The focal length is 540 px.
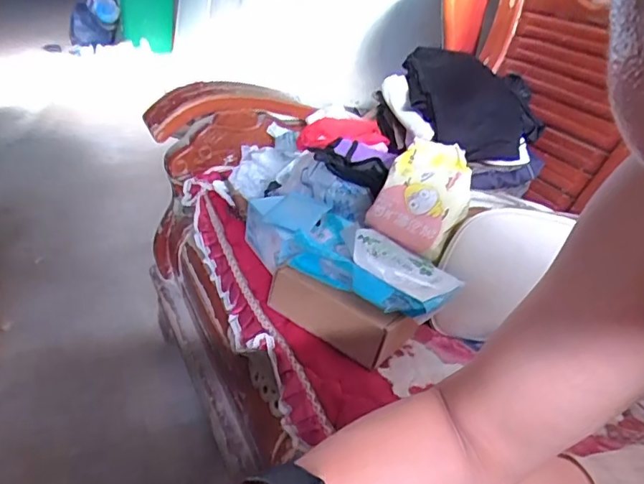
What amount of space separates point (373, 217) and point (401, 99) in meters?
0.33

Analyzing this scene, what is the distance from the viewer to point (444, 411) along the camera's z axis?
0.34 m

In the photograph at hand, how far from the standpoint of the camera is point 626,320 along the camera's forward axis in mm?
258

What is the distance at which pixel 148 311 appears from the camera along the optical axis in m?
1.45

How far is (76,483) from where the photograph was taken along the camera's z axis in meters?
0.90

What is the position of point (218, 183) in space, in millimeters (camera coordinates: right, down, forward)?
(-206, -116, 1067)

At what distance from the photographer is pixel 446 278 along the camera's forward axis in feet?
2.43

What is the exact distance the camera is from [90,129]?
202.7 cm

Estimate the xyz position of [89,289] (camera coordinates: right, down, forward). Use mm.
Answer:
(-600, 121, 1381)

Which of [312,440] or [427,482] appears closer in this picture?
[427,482]

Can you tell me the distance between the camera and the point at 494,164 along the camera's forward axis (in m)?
0.95

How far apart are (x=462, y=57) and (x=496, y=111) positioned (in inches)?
10.02

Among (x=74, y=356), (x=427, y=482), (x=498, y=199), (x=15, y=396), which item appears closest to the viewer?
(x=427, y=482)

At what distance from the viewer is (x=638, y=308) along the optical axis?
25.4 cm

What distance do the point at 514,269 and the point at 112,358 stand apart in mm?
854

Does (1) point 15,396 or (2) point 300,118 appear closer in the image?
(1) point 15,396

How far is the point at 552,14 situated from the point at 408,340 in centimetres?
67.9

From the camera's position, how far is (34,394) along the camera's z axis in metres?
1.06

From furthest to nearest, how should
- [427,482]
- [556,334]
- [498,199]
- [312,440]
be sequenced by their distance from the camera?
[498,199], [312,440], [427,482], [556,334]

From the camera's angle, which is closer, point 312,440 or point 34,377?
point 312,440

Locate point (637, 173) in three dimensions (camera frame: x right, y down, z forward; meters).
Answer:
(0.153, -0.033, 0.259)

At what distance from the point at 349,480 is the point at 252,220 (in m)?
0.61

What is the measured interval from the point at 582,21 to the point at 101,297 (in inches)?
48.26
